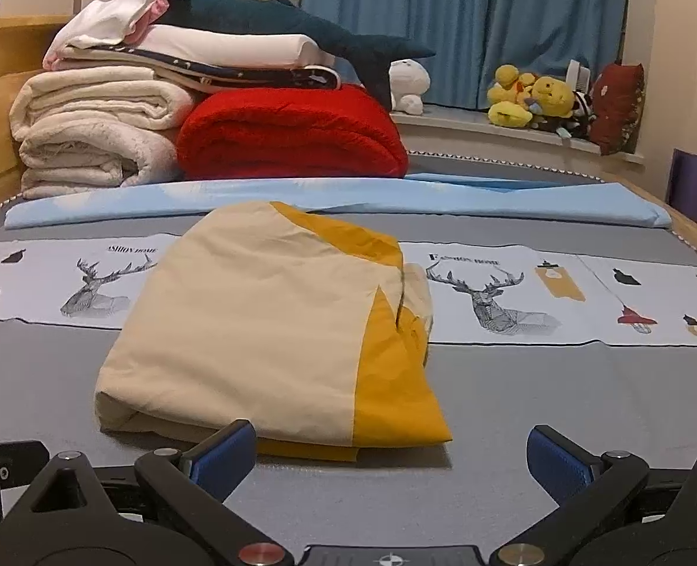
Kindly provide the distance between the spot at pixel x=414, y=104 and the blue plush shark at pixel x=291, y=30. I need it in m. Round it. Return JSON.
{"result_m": 0.6}

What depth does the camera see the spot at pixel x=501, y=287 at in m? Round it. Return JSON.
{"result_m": 0.7}

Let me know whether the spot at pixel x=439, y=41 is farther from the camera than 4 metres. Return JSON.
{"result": false}

